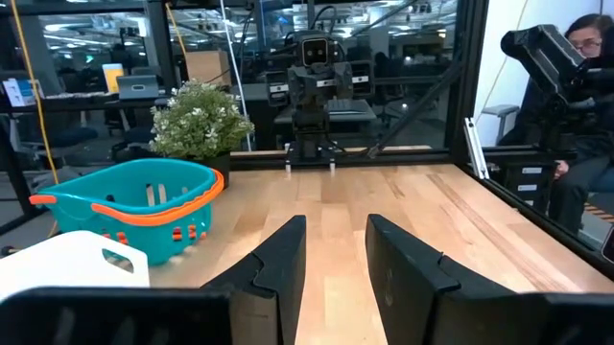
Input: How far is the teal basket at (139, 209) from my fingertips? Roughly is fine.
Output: The teal basket is 0.33 m away.
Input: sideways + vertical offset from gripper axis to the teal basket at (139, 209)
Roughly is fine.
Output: The gripper should go 0.21 m to the left and 0.11 m down.
